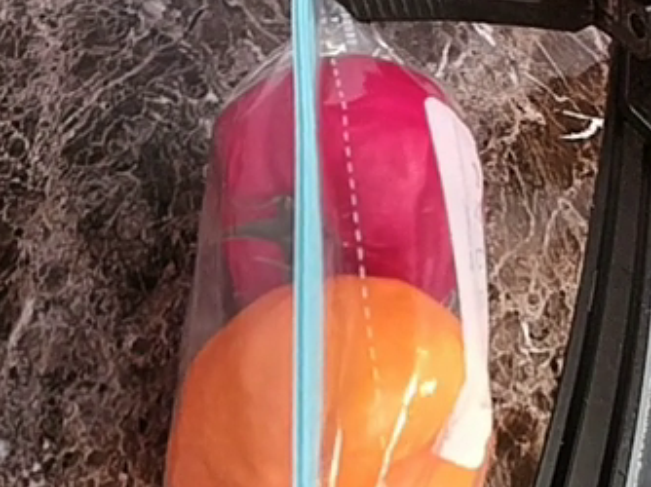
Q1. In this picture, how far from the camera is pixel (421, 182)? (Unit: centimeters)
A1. 15 cm

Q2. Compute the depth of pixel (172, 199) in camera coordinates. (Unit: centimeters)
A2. 24 cm

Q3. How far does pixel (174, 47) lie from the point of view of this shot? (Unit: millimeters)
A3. 269 mm

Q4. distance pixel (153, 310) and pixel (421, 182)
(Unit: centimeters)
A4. 11 cm

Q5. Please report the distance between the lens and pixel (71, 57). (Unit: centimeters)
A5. 24 cm

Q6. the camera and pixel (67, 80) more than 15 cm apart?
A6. yes

